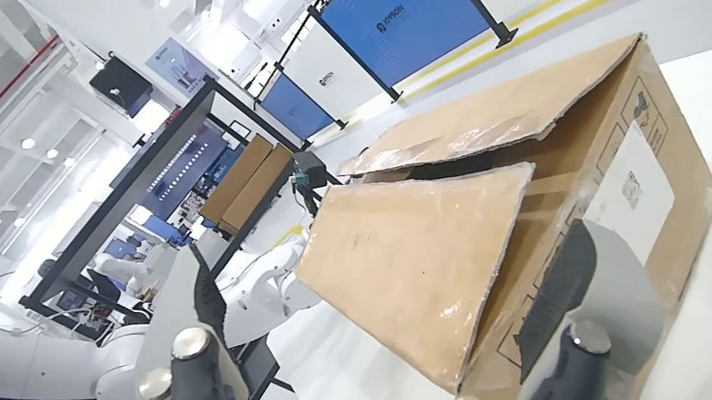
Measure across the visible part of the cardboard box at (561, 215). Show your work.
True size: about 28.8 cm
Opposite edges: (353, 321), (698, 147)
Size in the image = sqrt((698 - 353)^2 + (321 - 147)^2) = 386 px
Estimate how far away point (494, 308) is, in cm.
18.9
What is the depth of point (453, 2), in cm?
234.3
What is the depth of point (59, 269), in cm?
84.1
